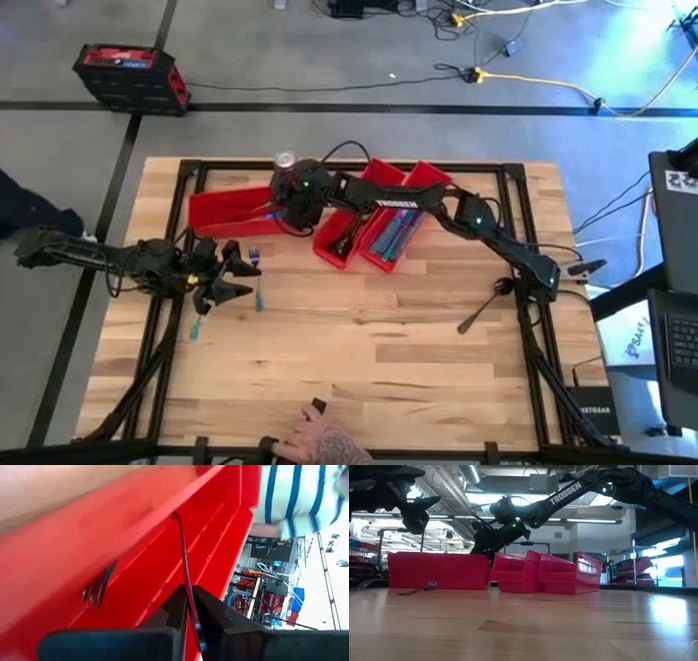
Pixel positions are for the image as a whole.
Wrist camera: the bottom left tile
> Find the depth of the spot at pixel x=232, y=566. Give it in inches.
6.5
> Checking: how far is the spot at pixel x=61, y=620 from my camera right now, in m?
0.128
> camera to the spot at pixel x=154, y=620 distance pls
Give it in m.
0.064
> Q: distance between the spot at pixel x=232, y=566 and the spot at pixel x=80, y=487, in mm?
142
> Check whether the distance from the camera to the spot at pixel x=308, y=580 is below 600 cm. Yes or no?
Yes.
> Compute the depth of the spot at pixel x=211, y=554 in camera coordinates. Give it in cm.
18.1
